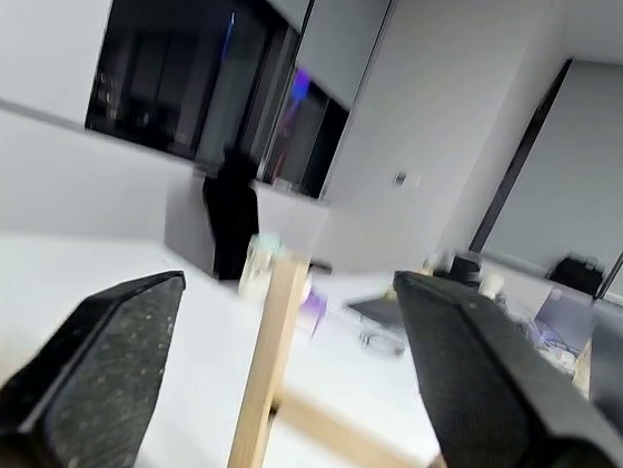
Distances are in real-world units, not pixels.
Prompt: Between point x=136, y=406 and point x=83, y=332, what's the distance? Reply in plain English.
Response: The real-world distance between point x=136, y=406 and point x=83, y=332 is approximately 2.1 centimetres.

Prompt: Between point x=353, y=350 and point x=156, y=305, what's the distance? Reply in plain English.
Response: The real-world distance between point x=353, y=350 and point x=156, y=305 is approximately 62.0 centimetres.

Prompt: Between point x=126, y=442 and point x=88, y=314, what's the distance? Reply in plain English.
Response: The real-world distance between point x=126, y=442 and point x=88, y=314 is approximately 2.8 centimetres.

